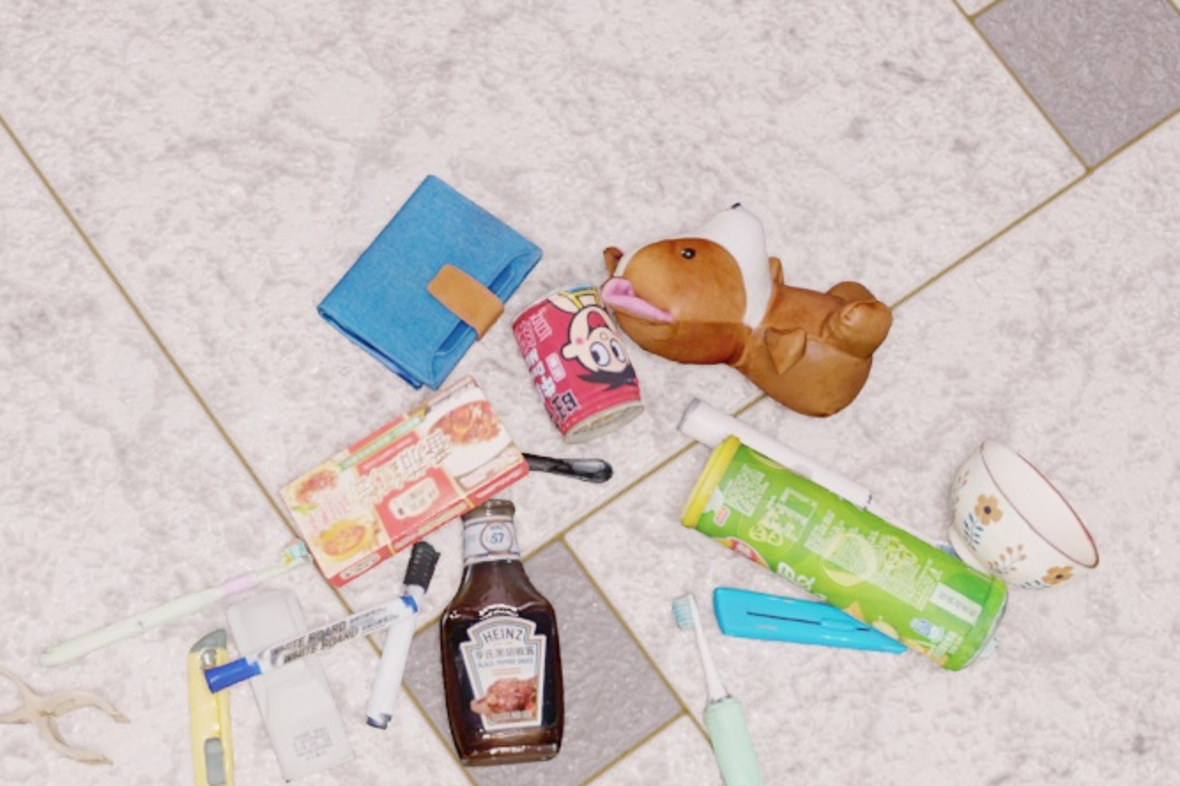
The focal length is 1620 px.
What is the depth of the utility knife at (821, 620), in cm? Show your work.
Edge pixels: (716, 618), (903, 646)
Real size across the view ≈ 13.1 cm
Size in pixels = √((903 - 716)² + (646 - 618)²) = 189 px
Distance from the camera = focal length · real size / size in pixels = 1620 · 13.1 / 189 = 112.3 cm
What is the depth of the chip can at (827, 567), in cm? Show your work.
Edge pixels: (700, 475), (991, 635)
Real size across the view ≈ 22.4 cm
Size in pixels = √((991 - 700)² + (635 - 475)²) = 332 px
Distance from the camera = focal length · real size / size in pixels = 1620 · 22.4 / 332 = 109.3 cm
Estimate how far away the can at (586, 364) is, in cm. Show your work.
Edge pixels: (548, 295), (609, 430)
Real size across the view ≈ 10.2 cm
Size in pixels = √((609 - 548)² + (430 - 295)²) = 148 px
Distance from the camera = focal length · real size / size in pixels = 1620 · 10.2 / 148 = 111.6 cm
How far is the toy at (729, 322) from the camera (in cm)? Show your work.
Edge pixels: (604, 249), (872, 357)
Real size across the view ≈ 19.7 cm
Size in pixels = √((872 - 604)² + (357 - 249)²) = 289 px
Distance from the camera = focal length · real size / size in pixels = 1620 · 19.7 / 289 = 110.4 cm
